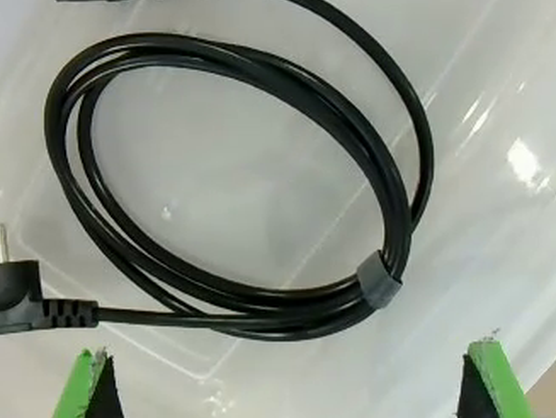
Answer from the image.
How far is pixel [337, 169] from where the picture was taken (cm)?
~24.6cm
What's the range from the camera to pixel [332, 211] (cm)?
~25.1cm
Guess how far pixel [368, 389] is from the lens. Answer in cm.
~22.0cm
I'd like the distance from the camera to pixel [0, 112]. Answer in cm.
~22.9cm
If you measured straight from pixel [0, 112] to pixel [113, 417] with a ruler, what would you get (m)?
~0.151m
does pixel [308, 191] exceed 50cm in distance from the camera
No
